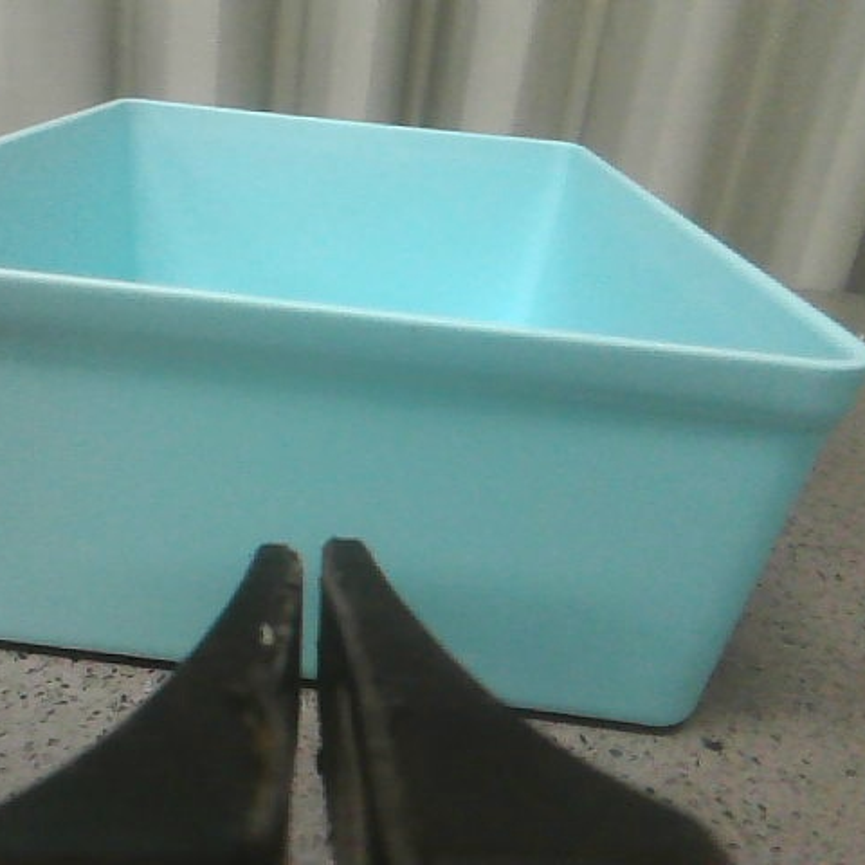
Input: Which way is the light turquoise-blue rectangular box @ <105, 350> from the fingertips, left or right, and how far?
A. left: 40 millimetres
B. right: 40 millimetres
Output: A.
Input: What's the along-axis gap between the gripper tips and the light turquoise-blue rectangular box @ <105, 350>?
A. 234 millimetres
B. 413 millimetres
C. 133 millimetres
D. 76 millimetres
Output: D.
